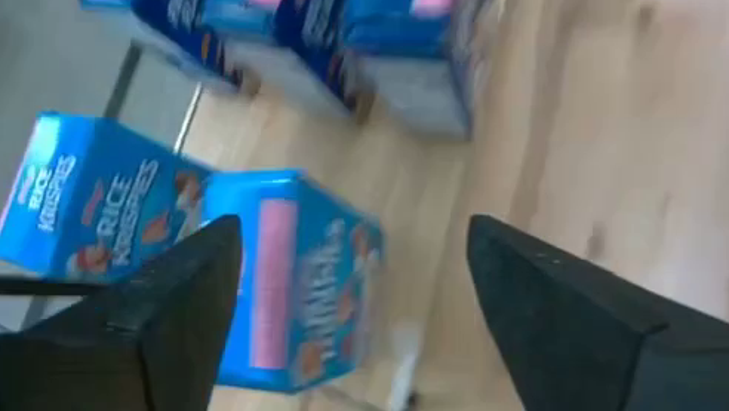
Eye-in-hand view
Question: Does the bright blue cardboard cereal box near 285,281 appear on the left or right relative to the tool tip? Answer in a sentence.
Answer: In this image, the bright blue cardboard cereal box near 285,281 sits on the gripper's left.

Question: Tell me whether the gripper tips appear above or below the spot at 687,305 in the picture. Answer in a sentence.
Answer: In the picture, the gripper tips are above the spot at 687,305.

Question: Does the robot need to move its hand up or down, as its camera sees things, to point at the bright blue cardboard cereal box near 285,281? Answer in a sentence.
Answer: Judging by the wrist camera, the tool tip reaches alignment with the bright blue cardboard cereal box near 285,281 by moving down.

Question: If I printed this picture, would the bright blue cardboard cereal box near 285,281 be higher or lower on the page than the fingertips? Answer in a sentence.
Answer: The bright blue cardboard cereal box near 285,281 is lower in the picture.

